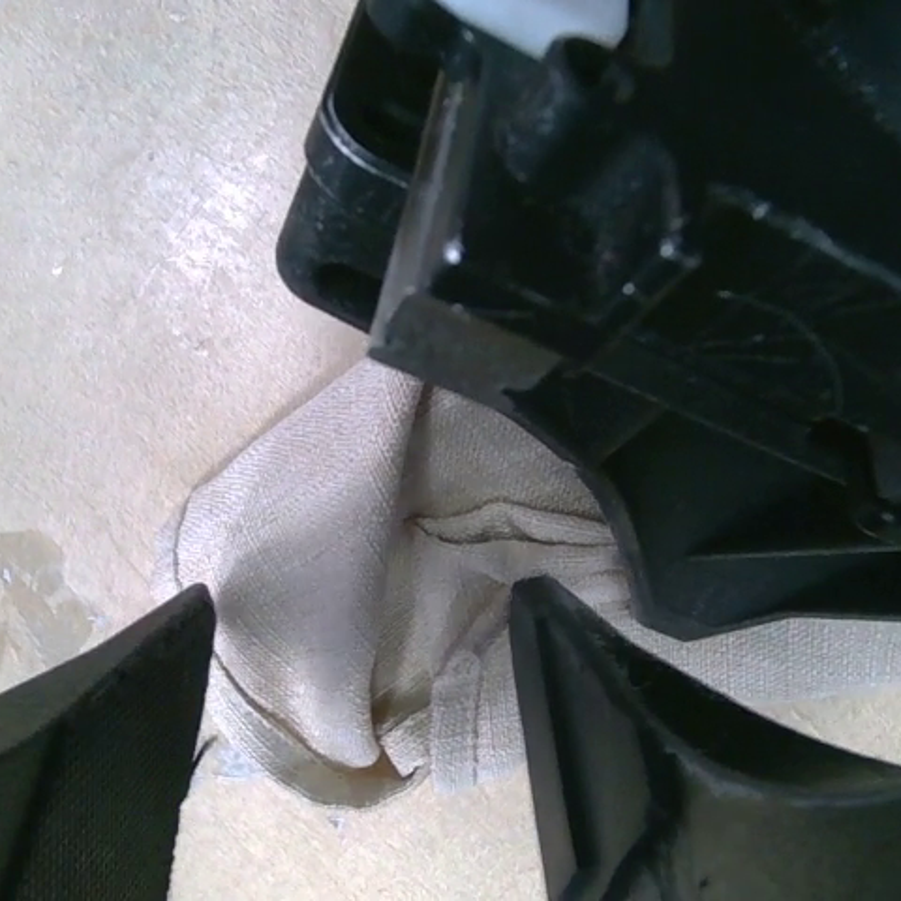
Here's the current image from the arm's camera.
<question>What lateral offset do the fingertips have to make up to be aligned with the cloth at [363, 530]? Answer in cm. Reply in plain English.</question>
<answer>Roughly 0.2 cm left.</answer>
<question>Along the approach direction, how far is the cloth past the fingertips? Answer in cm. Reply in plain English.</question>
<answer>Around 0.9 cm forward.</answer>
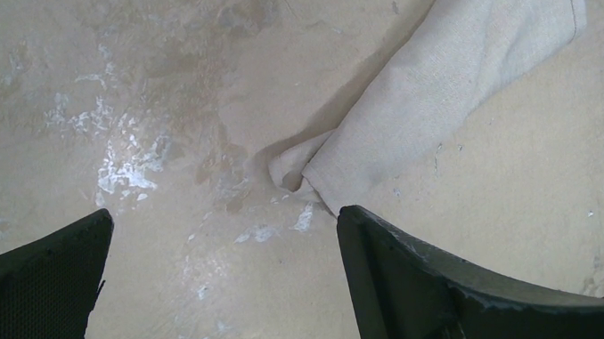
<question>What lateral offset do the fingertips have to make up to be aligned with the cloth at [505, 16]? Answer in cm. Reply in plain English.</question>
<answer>Roughly 20.2 cm right.</answer>
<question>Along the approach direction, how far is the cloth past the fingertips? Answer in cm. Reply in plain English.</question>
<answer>Around 18.8 cm forward.</answer>
